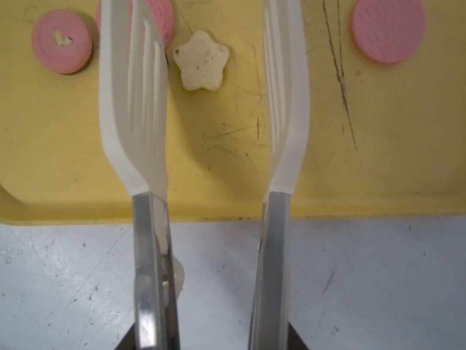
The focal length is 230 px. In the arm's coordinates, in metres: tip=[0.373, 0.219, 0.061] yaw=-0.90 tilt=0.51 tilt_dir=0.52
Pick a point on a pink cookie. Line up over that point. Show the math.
Pink cookie: at (388, 25)
Spot straight below the gripper: (206, 285)
Gap right in the image ≈ 0.104 m
Gap up in the image ≈ 0.142 m
Image right, in the arm's axes = (cos(yaw), sin(yaw)) = (cos(-0.90), sin(-0.90)) = (0.622, -0.783)
Image up, in the arm's axes = (-sin(yaw), cos(yaw)) = (0.783, 0.622)
Move = gap right × image right + gap up × image up = 0.104 × (0.622, -0.783) + 0.142 × (0.783, 0.622) = (0.176, 0.007) m
Goal = tip + move = (0.373, 0.219) + (0.176, 0.007) = (0.549, 0.226) m
Length of the move = √(0.176² + 0.007²) = 0.176 m
Lined up before moving (within 0.02 m)? 0.176 ≥ 0.02, so no
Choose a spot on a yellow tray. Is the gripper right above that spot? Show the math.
Yellow tray: at (416, 150)
Spot straight below the gripper: (206, 285)
Gap right in the image ≈ 0.126 m
Gap up in the image ≈ 0.075 m
Image right, in the arm's axes = (cos(yaw), sin(yaw)) = (cos(-0.90), sin(-0.90)) = (0.622, -0.783)
Image up, in the arm's axes = (-sin(yaw), cos(yaw)) = (0.783, 0.622)
Move = gap right × image right + gap up × image up = 0.126 × (0.622, -0.783) + 0.075 × (0.783, 0.622) = (0.137, -0.052) m
Goal = tip + move = (0.373, 0.219) + (0.137, -0.052) = (0.510, 0.167) m
Length of the move = √(0.137² + (-0.052)²) = 0.147 m
Lined up (within 0.02 m)? 0.147 ≥ 0.02, so no
